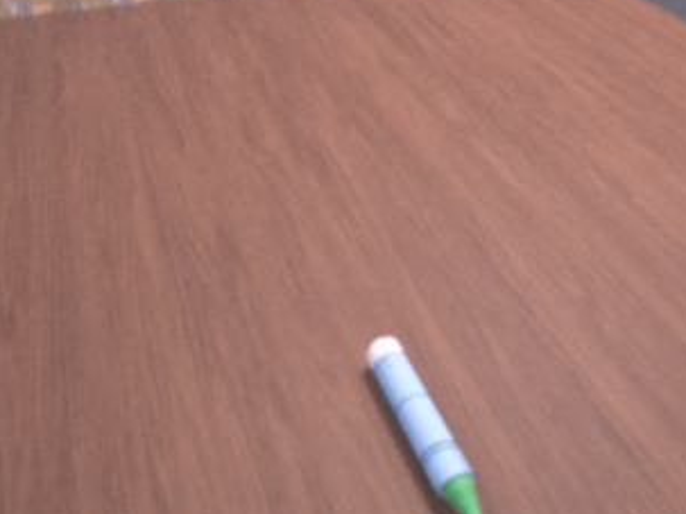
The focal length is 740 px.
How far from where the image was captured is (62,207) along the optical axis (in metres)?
0.498

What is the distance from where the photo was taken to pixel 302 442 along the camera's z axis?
0.344 metres

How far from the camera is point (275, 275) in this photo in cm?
43.7

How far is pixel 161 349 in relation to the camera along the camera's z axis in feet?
1.294

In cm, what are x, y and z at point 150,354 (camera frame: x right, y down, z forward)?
(-9.8, 5.0, 39.2)

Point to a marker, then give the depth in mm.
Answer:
(426, 429), 326 mm

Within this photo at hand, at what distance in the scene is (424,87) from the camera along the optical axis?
2.035ft

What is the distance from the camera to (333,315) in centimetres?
40.9

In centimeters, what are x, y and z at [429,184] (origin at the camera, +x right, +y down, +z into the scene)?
(6.0, -5.0, 50.6)

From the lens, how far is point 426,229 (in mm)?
466

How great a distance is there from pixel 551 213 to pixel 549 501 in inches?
8.49

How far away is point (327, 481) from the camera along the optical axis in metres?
0.327
